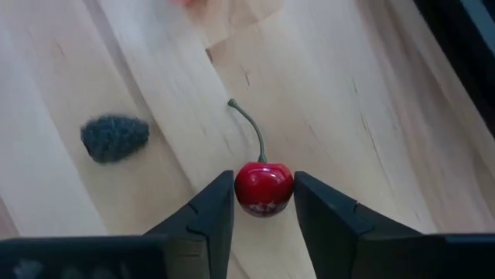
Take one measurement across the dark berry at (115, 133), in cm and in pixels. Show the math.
Physical size: about 2.1 cm
Opposite edges: (109, 114), (123, 158)
Size in the image = sqrt((123 - 109)^2 + (158 - 114)^2) = 46 px
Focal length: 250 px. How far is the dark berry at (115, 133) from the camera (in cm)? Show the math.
Distance from the camera = focal length * physical size / size in the image = 250 * 2.1 / 46 = 11.4 cm
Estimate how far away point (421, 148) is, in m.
0.129
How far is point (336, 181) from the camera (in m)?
0.132
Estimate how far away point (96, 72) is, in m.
0.136
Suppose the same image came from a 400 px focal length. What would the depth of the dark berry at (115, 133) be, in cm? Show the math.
Distance from the camera = focal length * physical size / size in the image = 400 * 2.1 / 46 = 18.3 cm
